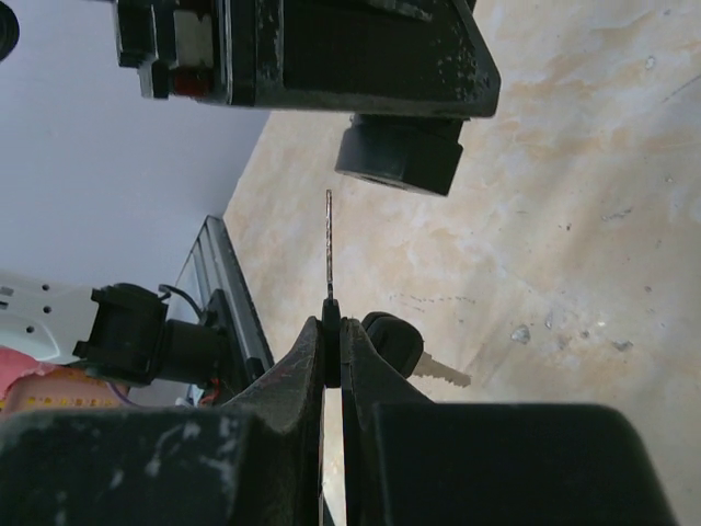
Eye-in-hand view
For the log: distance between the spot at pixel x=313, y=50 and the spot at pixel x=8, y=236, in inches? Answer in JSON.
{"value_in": 28.4}
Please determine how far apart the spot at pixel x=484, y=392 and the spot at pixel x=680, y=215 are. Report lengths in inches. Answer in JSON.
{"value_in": 4.3}
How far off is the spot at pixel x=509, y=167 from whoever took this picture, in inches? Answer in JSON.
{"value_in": 9.0}
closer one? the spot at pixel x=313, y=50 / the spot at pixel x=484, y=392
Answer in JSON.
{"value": "spot at pixel x=313, y=50"}
